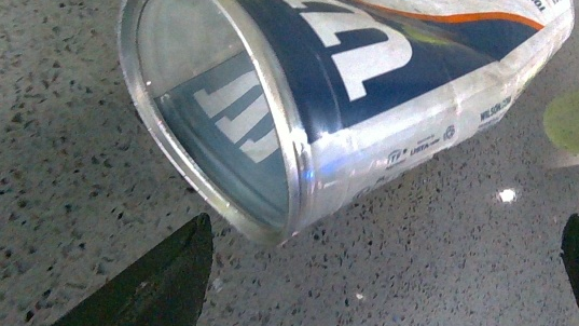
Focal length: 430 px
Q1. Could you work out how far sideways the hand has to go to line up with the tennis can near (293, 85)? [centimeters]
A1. My estimate is 1.9 centimeters left.

